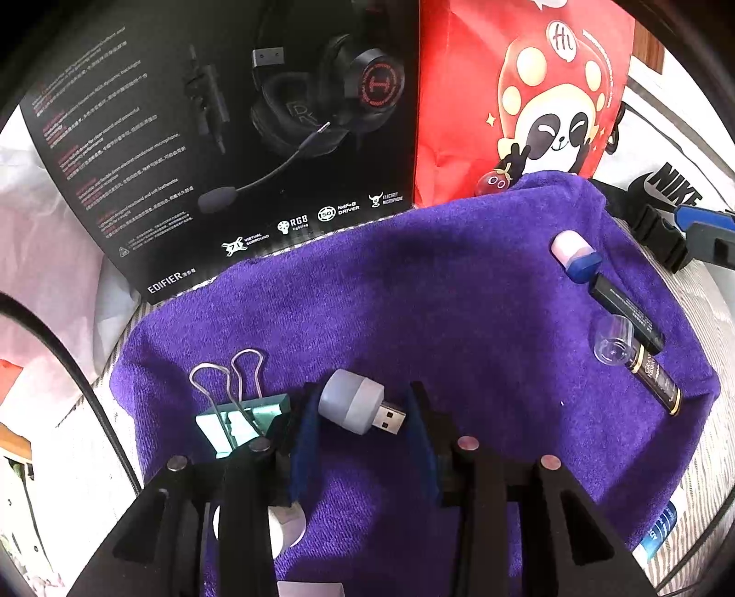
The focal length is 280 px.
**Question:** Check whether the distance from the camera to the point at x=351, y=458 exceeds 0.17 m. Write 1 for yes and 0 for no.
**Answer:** 0

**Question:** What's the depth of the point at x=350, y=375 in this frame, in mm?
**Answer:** The depth is 112 mm.

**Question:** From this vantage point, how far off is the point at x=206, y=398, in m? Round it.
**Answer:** I'd say 0.12 m.

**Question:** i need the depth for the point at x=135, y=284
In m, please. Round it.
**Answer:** Depth: 0.14 m.

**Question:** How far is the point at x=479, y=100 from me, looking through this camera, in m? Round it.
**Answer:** 0.12 m or so.

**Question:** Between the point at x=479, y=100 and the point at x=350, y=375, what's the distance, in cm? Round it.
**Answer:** Around 17 cm, point to point.

